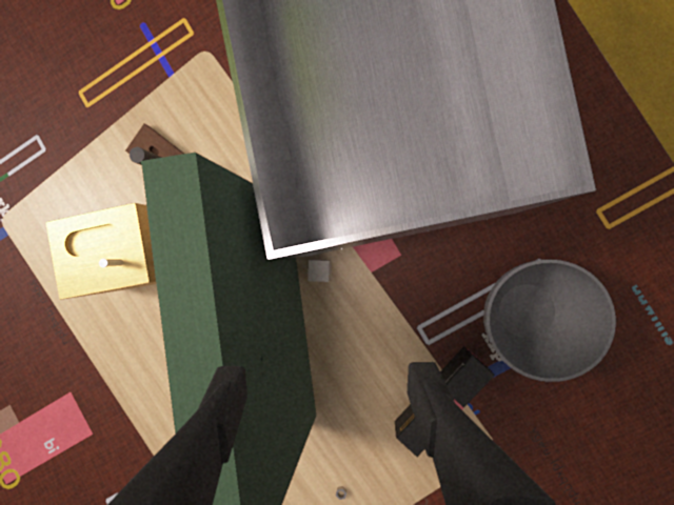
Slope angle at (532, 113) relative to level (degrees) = 90
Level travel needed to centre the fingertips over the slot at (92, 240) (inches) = 8.7
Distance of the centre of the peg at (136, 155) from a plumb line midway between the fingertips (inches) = 9.1
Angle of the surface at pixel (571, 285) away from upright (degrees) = 28
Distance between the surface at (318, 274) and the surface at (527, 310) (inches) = 7.6
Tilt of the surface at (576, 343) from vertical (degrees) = 26
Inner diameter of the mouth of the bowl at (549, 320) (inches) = 3.6
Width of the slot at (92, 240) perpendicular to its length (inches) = 0.9
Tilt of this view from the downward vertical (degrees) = 7
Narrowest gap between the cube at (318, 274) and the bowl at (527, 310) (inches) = 5.4
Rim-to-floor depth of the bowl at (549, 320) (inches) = 1.8
